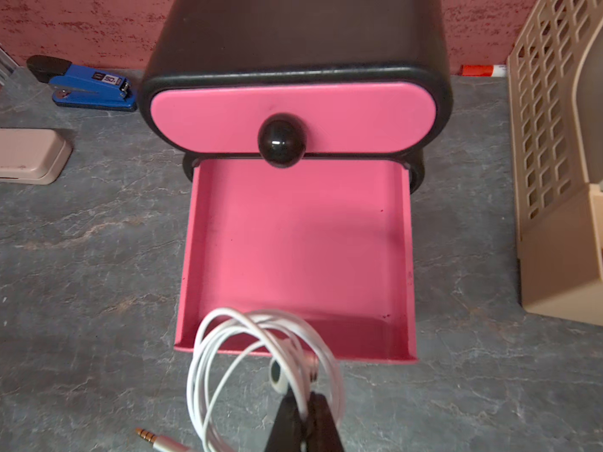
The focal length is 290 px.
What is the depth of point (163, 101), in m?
0.179
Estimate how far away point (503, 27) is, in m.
0.350
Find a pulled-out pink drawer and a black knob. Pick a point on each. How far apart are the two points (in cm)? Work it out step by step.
Pulled-out pink drawer: at (298, 236), depth ≈ 24.9 cm
Black knob: at (281, 136), depth ≈ 16.9 cm
Difference in the image plane ≈ 5.2 cm
Depth difference = 24.9 - 16.9 = 8.0 cm
Total distance = sqrt(difference in the image plane^2 + depth difference^2) = sqrt(5.2^2 + 8.0^2) = 9.5 cm
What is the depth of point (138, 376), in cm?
28.8
